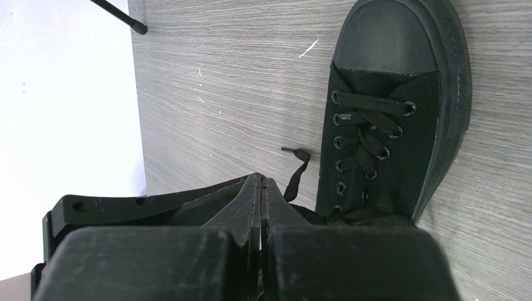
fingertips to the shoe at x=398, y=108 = 0.09 metres.
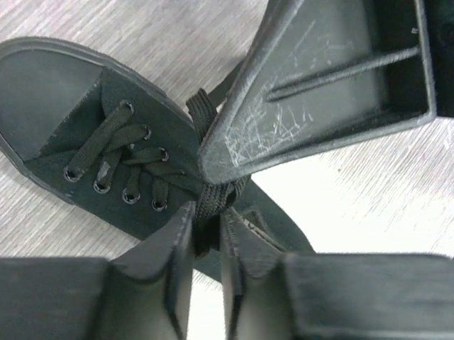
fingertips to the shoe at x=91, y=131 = 0.07 metres.
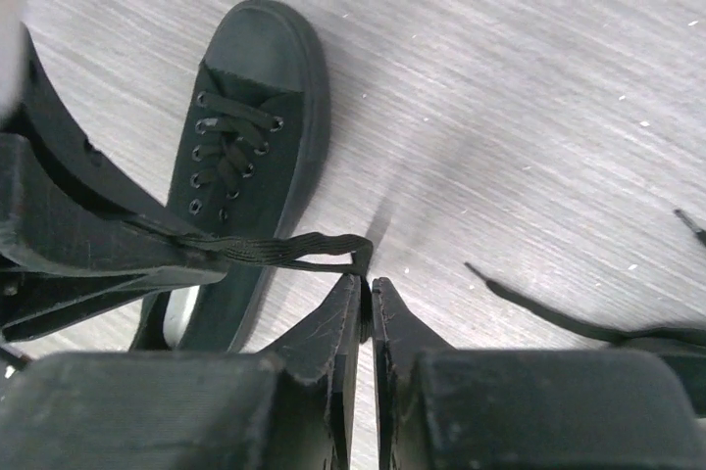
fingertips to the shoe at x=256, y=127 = 0.15 metres.
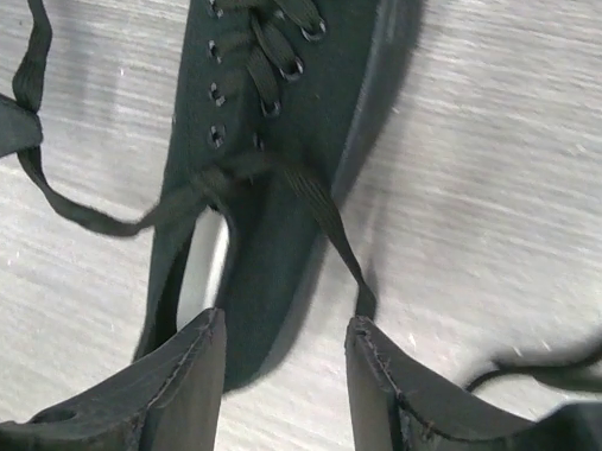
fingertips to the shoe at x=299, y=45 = 0.11 metres.
